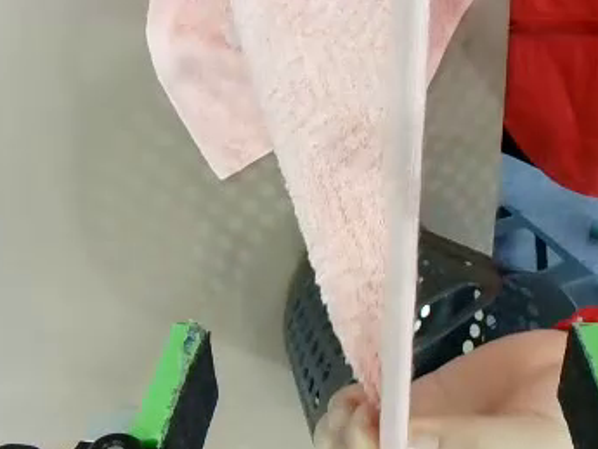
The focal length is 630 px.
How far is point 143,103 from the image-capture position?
1.695ft

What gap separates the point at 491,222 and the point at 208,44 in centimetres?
35.3

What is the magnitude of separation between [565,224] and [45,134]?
1.694m

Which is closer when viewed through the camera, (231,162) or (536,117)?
(231,162)

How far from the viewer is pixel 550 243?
5.197 ft

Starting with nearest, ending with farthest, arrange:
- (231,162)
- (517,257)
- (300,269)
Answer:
(231,162)
(300,269)
(517,257)

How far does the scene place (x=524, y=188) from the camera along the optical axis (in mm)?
1731

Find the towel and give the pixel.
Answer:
[328, 6]

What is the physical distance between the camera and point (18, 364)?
0.556 meters

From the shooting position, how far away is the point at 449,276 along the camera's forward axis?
0.426 metres

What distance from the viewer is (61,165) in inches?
20.20

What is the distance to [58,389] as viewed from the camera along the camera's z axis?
574 millimetres

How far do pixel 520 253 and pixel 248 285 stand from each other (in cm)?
131.0

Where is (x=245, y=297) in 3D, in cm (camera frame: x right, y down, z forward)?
(-5.2, 7.0, 60.0)

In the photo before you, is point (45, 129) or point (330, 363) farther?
point (45, 129)

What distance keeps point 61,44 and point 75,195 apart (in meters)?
0.129

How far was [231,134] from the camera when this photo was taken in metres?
0.547

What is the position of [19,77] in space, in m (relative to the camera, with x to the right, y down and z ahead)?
(-0.235, -0.118, 0.480)
